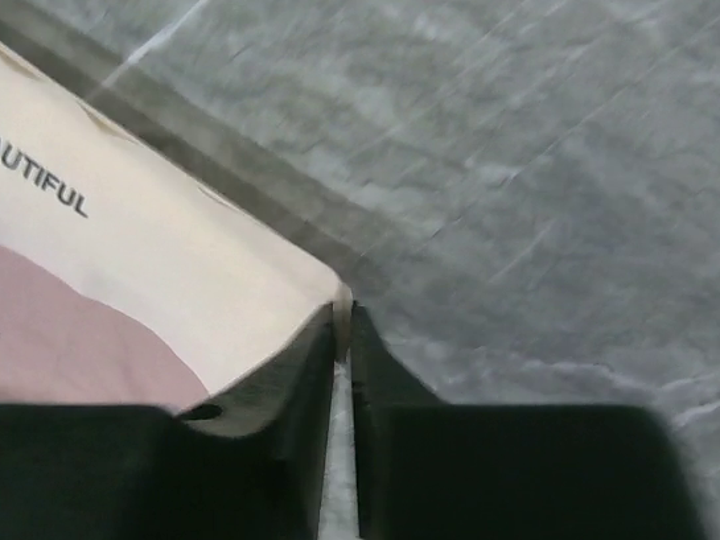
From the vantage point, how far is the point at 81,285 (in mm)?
178

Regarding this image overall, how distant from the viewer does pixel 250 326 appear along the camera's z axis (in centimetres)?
17.9

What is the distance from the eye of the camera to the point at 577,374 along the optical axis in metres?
0.190

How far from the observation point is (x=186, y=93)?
0.158 meters

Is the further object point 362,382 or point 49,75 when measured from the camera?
point 49,75

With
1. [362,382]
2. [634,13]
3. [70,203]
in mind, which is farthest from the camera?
[70,203]

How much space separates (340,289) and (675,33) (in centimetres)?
12.7

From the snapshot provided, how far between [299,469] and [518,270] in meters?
0.130

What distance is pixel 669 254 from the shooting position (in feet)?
0.564

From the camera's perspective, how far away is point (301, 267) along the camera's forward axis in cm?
17.4

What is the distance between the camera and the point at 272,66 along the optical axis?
154 millimetres

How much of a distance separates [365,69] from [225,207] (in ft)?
0.203

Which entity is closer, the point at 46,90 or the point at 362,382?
the point at 362,382

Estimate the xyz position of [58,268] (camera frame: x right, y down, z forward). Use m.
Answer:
(-0.103, 0.000, 0.176)

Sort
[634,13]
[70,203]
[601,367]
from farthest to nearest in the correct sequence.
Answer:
[601,367] > [70,203] > [634,13]

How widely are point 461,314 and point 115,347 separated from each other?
12.4 cm

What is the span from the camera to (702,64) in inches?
5.88

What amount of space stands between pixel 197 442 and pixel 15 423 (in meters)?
0.012

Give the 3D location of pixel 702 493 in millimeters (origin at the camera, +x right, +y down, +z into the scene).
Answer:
(138, 90, 210)

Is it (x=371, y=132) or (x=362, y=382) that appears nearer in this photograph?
(x=362, y=382)

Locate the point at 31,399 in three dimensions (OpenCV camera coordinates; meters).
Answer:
(-0.125, 0.049, 0.198)

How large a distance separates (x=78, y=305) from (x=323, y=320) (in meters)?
0.103

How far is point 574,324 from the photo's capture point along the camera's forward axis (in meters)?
0.183
